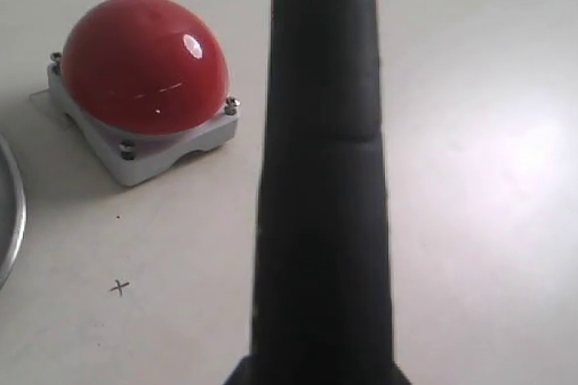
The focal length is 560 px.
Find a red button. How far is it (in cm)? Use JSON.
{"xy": [144, 63], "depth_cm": 29.3}
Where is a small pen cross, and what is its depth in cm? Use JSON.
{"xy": [119, 288], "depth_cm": 29.6}
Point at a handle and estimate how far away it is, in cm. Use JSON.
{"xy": [323, 225], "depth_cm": 7.2}
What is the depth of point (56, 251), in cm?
29.5
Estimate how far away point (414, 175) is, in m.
0.407
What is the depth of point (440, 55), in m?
0.486
